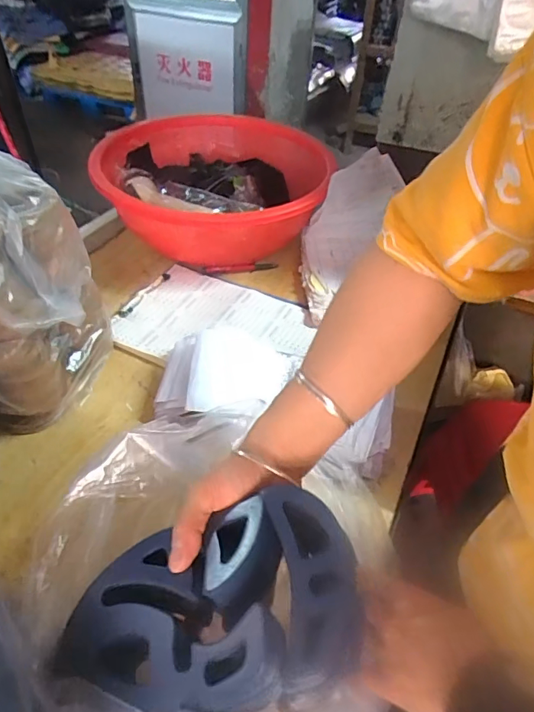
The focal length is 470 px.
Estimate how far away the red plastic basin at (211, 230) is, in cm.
84.8
